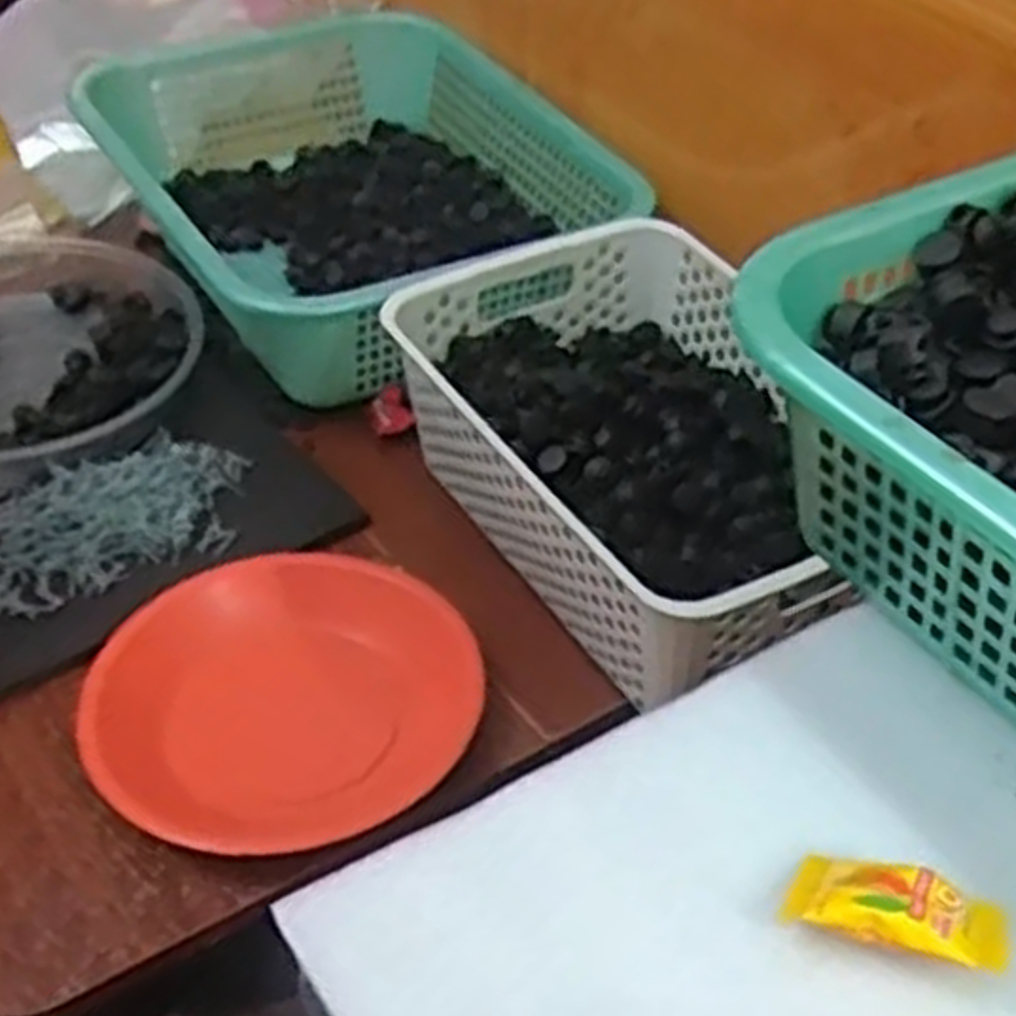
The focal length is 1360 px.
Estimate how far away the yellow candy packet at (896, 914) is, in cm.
37.8
